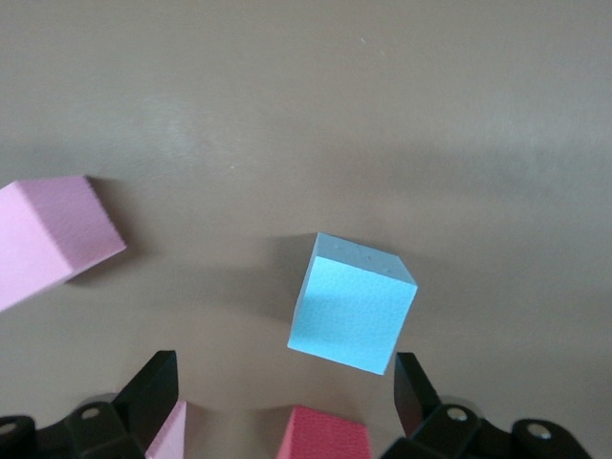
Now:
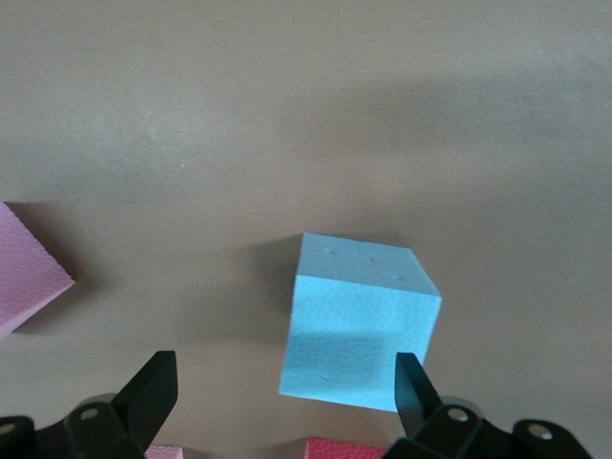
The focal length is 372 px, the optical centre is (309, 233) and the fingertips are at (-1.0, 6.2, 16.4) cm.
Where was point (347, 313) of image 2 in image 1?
[348, 289]
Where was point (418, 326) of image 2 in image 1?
[398, 306]
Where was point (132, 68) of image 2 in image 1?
[207, 88]
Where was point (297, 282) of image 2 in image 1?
[315, 261]
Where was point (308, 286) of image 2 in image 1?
[322, 265]
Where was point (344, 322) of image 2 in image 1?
[345, 296]
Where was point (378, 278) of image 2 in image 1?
[373, 268]
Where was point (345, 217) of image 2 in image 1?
[352, 225]
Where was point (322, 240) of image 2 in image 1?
[332, 239]
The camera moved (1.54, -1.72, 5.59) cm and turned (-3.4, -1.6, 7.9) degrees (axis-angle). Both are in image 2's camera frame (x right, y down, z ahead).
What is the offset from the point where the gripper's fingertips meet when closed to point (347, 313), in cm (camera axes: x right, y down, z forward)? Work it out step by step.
Same point in image 1: (348, 289)
Lens distortion: small
With the camera's turn undone = (348, 289) rotated by (3.4, 1.6, -7.9) degrees = (364, 260)
Disparity in y = 260 - 313 = -53 px
Pixels from centre = 260 - 233 = 27 px
Depth = (focal length * move down - pixels from centre * move ahead) / disparity = (372 * (-1.72) - 27 * 5.59) / (-53) = (-639.84 - 150.93) / (-53) = -790.77 / (-53) = 14.9 cm
Right of the camera = (x - centre x) * depth / focal length = (347 - 309) * 14.9 / 372 = 1.5 cm
Down from the camera = (y - centre y) * depth / focal length = (313 - 233) * 14.9 / 372 = 3.2 cm
Offset = (right, down, depth) - fingertips = (1.5, 3.2, 14.9) - (-1.0, 6.2, 16.4) = (2.5, -3.0, -1.5) cm
Between the fingers? no
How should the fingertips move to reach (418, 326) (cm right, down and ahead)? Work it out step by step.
Same point in image 1: (398, 306)
Lens distortion: small
With the camera's turn undone = (398, 306) rotated by (3.4, 1.6, -7.9) degrees = (416, 270)
Disparity in y = 270 - 326 = -56 px
Pixels from centre = 270 - 233 = 37 px
Depth = (focal length * move down - pixels from centre * move ahead) / disparity = (372 * (-1.72) - 37 * 5.59) / (-56) = (-639.84 - 206.83) / (-56) = -846.67 / (-56) = 15.1 cm
Right of the camera = (x - centre x) * depth / focal length = (418 - 309) * 15.1 / 372 = 4.4 cm
Down from the camera = (y - centre y) * depth / focal length = (326 - 233) * 15.1 / 372 = 3.8 cm
Offset = (right, down, depth) - fingertips = (4.4, 3.8, 15.1) - (-1.0, 6.2, 16.4) = (5.4, -2.4, -1.3) cm
Between the fingers? no
